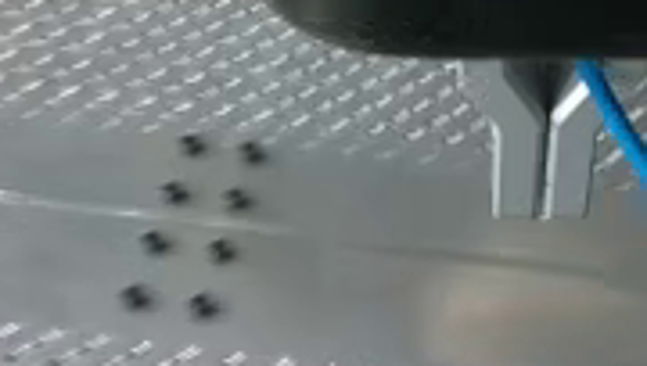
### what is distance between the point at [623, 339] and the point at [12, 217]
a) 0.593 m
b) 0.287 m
b)

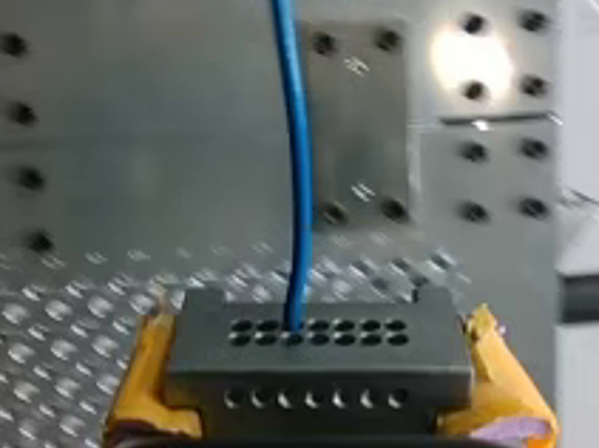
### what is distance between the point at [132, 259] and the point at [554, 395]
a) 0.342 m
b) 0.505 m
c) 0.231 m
c)

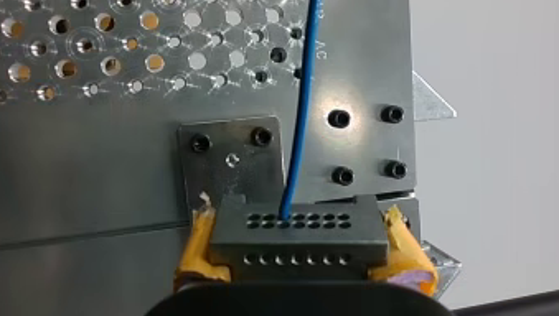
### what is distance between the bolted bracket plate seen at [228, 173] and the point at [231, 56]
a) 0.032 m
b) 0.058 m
b)

